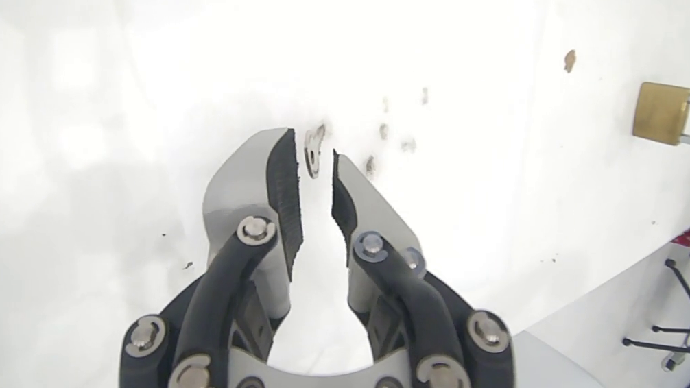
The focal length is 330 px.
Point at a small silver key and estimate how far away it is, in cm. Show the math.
Position in the image: (314, 149)
Endpoints: (308, 173), (316, 127)
Size in pixels = sqrt((316 - 308)^2 + (173 - 127)^2) = 47 px
Actual size: about 2.2 cm
Depth = focal length * actual size / size in pixels = 330 * 2.2 / 47 = 15.4 cm
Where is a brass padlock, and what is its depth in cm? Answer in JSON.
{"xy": [663, 114], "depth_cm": 23.7}
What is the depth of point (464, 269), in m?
0.233
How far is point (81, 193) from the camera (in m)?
0.127
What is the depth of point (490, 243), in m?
0.235
